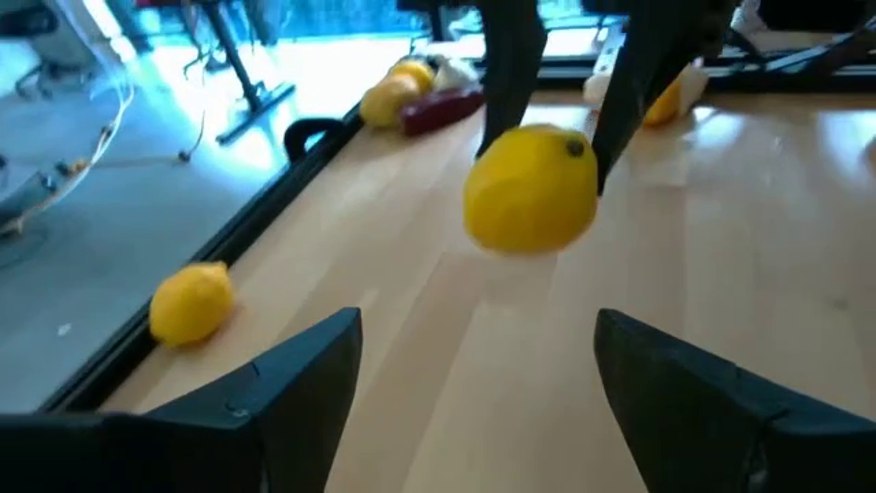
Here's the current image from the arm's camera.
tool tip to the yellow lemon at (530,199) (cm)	5.6
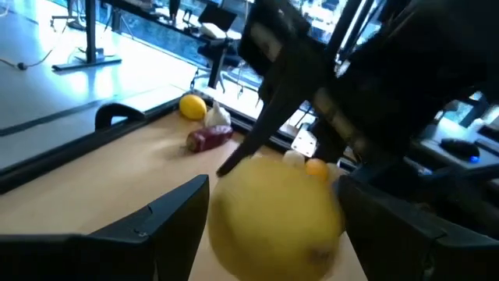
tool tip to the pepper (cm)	38.3
